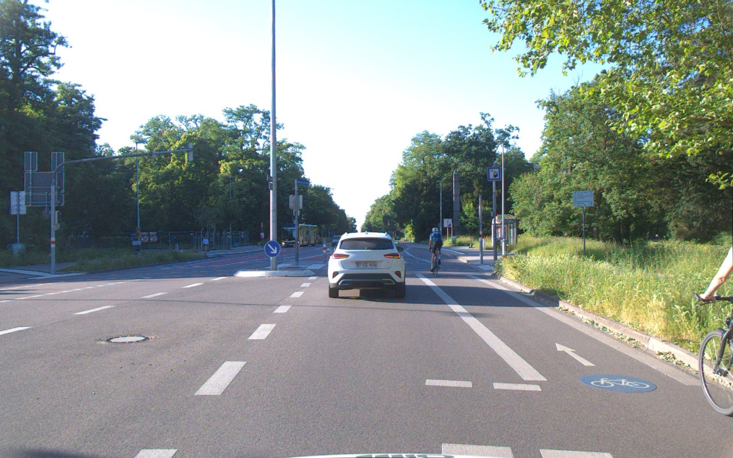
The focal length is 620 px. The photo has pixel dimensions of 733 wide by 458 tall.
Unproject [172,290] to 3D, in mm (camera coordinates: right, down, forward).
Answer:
(-5340, 1655, 16436)

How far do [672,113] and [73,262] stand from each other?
3752 centimetres

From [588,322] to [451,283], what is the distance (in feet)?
24.4

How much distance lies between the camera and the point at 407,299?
45.1 feet

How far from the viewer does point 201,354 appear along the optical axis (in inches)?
298

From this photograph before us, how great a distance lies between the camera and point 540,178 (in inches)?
2792

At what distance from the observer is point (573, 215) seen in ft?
218

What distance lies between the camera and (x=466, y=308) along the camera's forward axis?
40.0ft

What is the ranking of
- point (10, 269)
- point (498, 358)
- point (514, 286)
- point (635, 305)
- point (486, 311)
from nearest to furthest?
point (498, 358), point (635, 305), point (486, 311), point (514, 286), point (10, 269)

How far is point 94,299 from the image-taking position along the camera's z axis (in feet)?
47.1

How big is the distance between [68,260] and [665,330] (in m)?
38.5

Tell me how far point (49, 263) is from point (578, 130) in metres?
49.4

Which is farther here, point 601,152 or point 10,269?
point 601,152

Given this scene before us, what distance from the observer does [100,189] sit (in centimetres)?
4756

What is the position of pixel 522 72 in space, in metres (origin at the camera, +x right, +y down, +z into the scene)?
(2.99, -2.90, 12.26)

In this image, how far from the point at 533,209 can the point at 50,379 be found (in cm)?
6729

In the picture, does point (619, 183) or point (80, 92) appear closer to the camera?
point (80, 92)

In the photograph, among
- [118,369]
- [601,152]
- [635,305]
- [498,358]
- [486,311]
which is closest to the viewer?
[118,369]

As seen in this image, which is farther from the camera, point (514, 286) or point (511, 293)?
point (514, 286)

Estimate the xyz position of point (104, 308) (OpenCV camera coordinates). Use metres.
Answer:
(-5.36, 1.58, 12.31)

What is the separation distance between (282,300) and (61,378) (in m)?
7.63

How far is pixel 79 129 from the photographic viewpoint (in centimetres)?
5386

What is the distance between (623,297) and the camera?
10.3 meters
